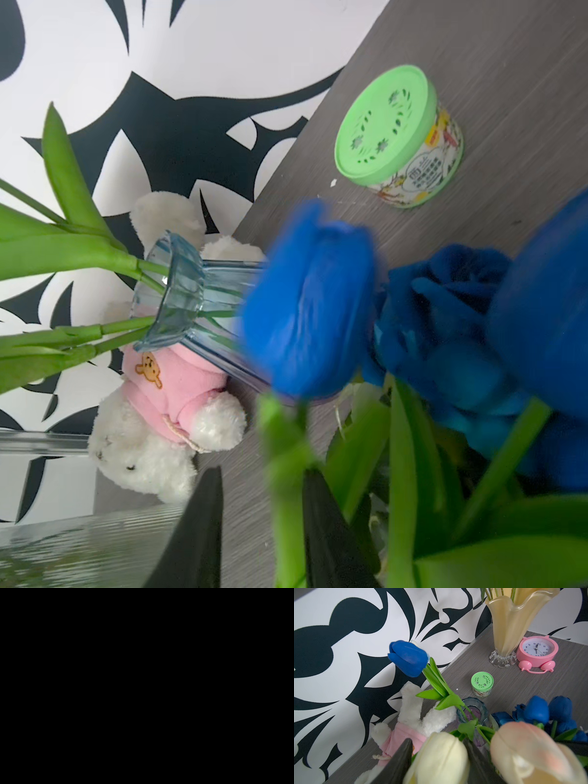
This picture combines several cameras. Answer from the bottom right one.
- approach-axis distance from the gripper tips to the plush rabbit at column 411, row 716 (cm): 17.7
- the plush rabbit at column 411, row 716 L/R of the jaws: left
